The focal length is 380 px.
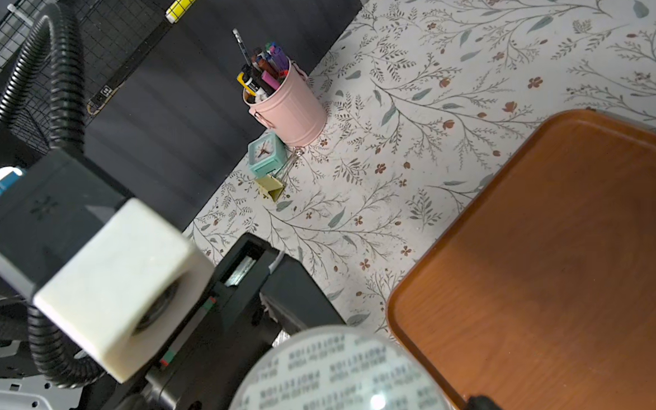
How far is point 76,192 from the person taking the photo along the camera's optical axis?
0.086 metres

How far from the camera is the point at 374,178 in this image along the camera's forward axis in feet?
1.758

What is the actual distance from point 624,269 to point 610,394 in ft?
0.322

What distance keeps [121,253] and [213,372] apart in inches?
3.03

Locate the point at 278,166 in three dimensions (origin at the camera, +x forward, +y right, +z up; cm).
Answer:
(64.2, -8.8, 6.2)

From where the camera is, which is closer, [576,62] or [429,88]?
[576,62]

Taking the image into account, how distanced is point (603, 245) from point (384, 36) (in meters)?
0.470

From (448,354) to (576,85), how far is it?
319 mm

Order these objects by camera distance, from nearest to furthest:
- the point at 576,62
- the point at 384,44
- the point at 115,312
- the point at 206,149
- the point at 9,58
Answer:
the point at 115,312
the point at 576,62
the point at 9,58
the point at 384,44
the point at 206,149

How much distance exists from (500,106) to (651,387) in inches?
12.13

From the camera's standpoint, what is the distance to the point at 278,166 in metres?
0.642

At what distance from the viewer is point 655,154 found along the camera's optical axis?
36.7 centimetres

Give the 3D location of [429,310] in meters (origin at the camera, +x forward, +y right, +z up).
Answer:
(0.408, 0.108, -0.105)

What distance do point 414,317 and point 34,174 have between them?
0.384 m

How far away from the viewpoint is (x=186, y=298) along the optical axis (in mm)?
100

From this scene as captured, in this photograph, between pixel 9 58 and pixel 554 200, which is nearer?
pixel 554 200

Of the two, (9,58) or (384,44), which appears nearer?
(9,58)

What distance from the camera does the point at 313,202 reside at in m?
0.577

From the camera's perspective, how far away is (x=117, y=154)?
2.111ft

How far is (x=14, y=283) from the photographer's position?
0.252 ft

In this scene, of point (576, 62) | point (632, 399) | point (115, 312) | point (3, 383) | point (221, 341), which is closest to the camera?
point (115, 312)

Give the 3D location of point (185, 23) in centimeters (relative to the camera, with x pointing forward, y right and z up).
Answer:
(62.4, -24.1, 28.6)

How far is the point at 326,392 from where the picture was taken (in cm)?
8.3
